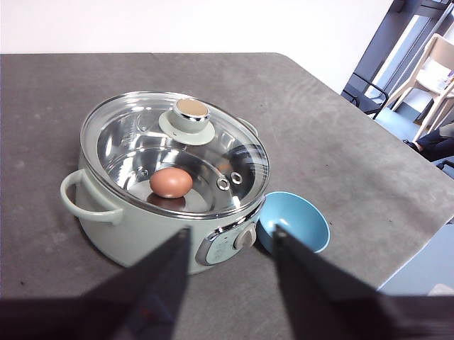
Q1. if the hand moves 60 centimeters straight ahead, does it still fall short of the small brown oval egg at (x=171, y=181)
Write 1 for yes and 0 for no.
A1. 0

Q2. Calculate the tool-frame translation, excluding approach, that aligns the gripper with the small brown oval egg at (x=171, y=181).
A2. 9 centimeters left / 10 centimeters down

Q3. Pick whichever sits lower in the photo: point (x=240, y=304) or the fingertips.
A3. point (x=240, y=304)

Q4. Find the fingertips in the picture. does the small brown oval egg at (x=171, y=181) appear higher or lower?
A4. higher

